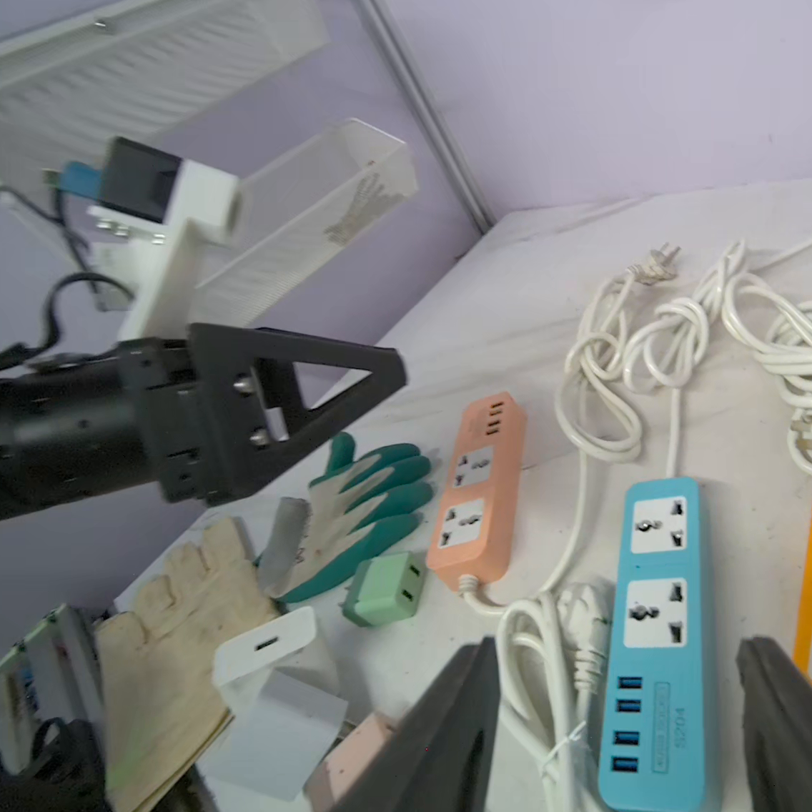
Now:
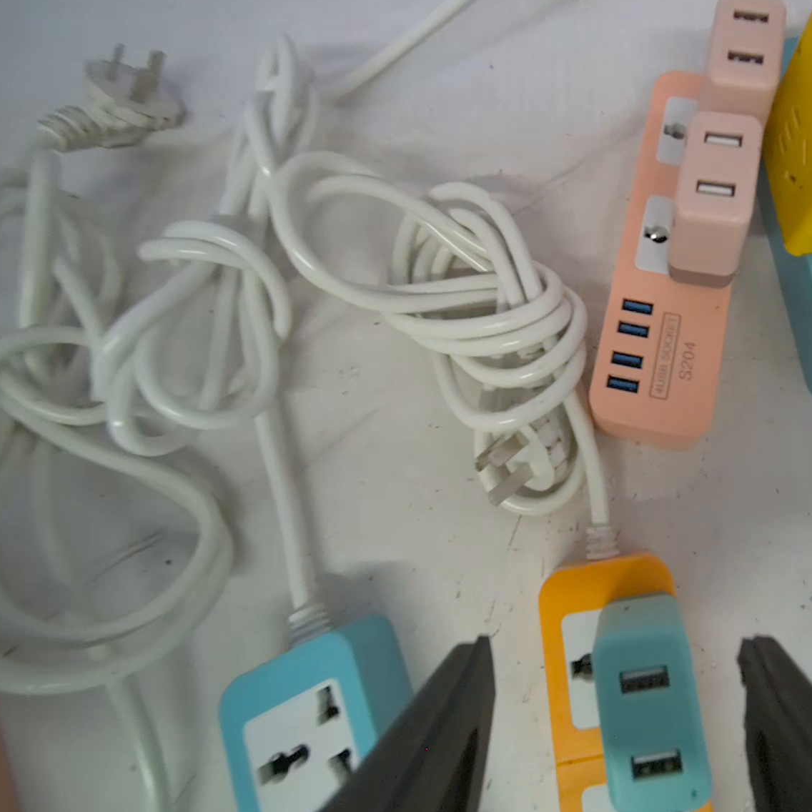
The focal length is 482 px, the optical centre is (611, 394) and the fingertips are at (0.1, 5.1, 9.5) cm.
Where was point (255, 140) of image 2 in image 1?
[720, 272]
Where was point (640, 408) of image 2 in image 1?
out of view
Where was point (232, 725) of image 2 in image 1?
[630, 500]
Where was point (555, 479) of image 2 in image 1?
out of view
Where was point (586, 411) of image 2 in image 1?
out of view
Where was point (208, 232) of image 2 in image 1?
[688, 302]
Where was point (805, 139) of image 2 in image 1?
out of view
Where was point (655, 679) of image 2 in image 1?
out of view
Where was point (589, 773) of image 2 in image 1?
out of view
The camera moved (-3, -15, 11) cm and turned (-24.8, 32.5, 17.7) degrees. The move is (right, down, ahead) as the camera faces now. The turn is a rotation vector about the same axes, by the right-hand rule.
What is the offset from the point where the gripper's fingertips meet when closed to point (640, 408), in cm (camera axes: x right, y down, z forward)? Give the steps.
In image 1: out of view, so can't triangulate
Estimated depth: about 18.8 cm
Right of the camera = (x - centre x) * depth / focal length = (640 - 611) * 18.8 / 482 = 1.1 cm
Down from the camera = (y - centre y) * depth / focal length = (408 - 394) * 18.8 / 482 = 0.5 cm
Offset = (right, down, depth) - fingertips = (1.1, 0.5, 18.8) - (0.1, 5.1, 9.5) = (1.0, -4.6, 9.3) cm
Is that point where the fingertips would close? no
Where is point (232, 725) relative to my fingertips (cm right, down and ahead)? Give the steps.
In image 1: (630, 500)
Lens distortion: small
Corrected for the turn = (630, 500) rotated by (24.8, -32.5, -17.7) degrees = (333, 321)
Parallax in y = 321 - 725 = -404 px
Pixels from centre = 321 - 394 = -73 px
Depth = (focal length * move down - pixels from centre * move ahead) / parallax = (482 * (-15) - (-73) * 11) / (-404) = (-7230 - (-803)) / (-404) = -6427 / (-404) = 15.9 cm
Right of the camera: about -12.6 cm
Down from the camera: about 10.2 cm
Offset = (right, down, depth) - fingertips = (-12.6, 10.2, 15.9) - (0.1, 5.1, 9.5) = (-12.7, 5.1, 6.4) cm
Is that point where the fingertips would close? no
